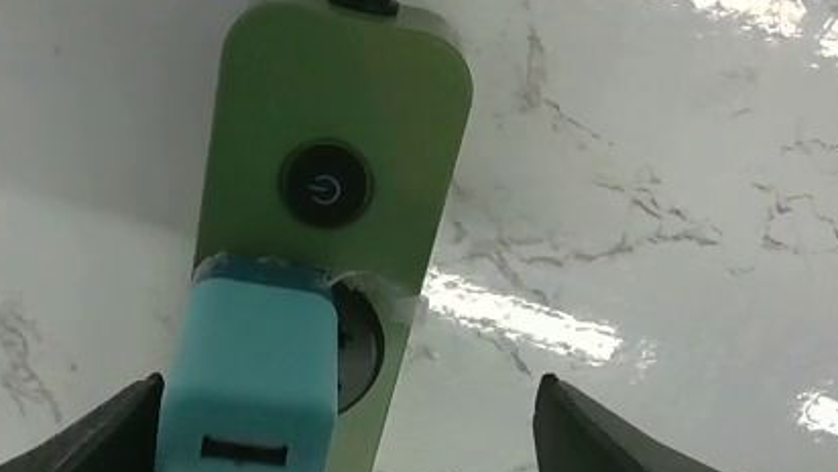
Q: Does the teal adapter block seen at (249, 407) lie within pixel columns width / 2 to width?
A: no
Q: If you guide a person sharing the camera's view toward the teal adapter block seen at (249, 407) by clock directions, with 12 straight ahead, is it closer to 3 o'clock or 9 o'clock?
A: 9 o'clock
